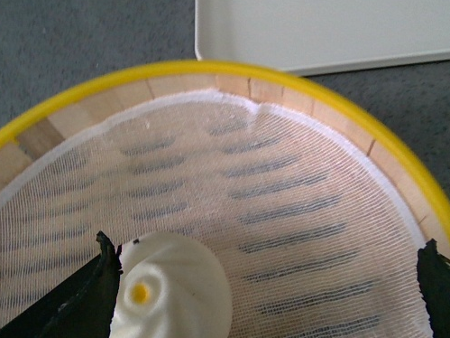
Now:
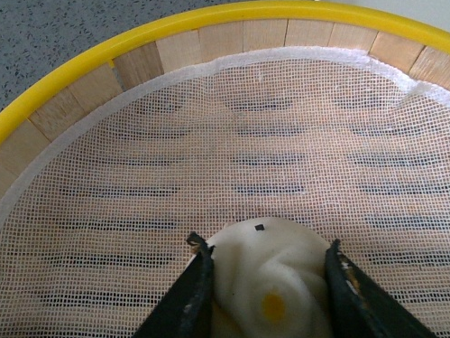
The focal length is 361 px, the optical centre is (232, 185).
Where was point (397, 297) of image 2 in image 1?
[268, 275]
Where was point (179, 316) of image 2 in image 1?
on the gripper
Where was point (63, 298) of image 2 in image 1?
hidden
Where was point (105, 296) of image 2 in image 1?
hidden
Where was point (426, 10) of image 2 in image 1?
[296, 36]
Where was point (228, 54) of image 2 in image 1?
[113, 114]
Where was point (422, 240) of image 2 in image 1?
[287, 226]
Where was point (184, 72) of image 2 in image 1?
[84, 134]
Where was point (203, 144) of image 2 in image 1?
[108, 187]
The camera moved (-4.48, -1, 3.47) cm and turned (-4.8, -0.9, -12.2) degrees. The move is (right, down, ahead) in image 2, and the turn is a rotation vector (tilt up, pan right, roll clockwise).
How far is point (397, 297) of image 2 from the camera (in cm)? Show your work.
In image 1: (268, 275)
Lens distortion: small
Corrected for the turn = (268, 275) rotated by (4.8, 0.9, 12.2) degrees = (257, 250)
Parallax in x = 257 - 397 = -140 px
Pixels from centre = 257 - 232 = 25 px
Depth = (focal length * move right - pixels from centre * move ahead) / parallax = (361 * (-4.48) - 25 * 3.47) / (-140) = (-1617.28 - 86.75) / (-140) = -1704.03 / (-140) = 12.2 cm
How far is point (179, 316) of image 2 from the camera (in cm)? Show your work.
In image 1: it moves with the camera, so can't triangulate
Depth ~ 7.1 cm
